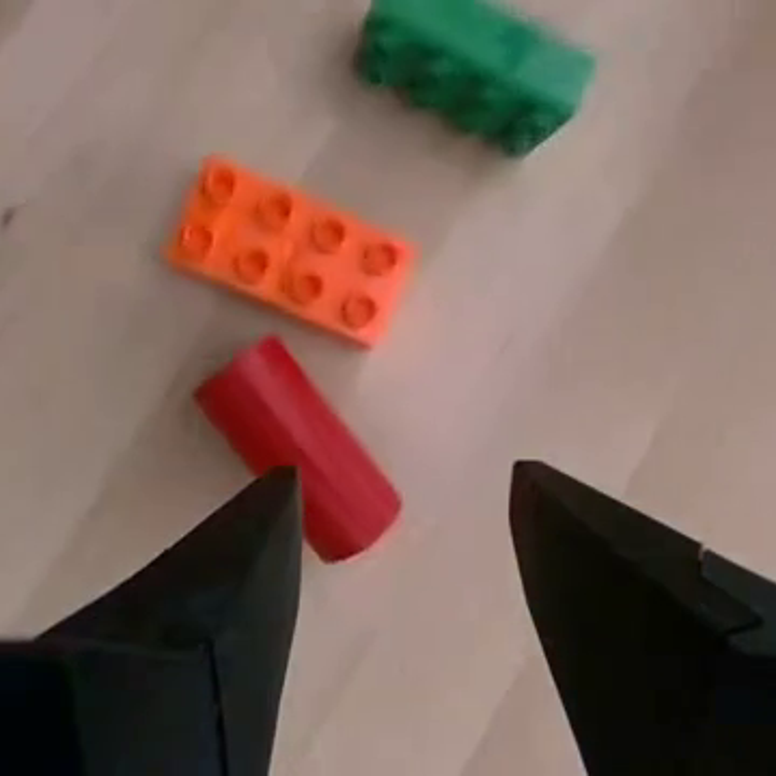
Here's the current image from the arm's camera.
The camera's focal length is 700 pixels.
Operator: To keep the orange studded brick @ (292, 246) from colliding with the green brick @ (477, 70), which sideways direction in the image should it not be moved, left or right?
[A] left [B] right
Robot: B
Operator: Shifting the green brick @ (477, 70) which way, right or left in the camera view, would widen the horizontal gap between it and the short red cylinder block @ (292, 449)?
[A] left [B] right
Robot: B
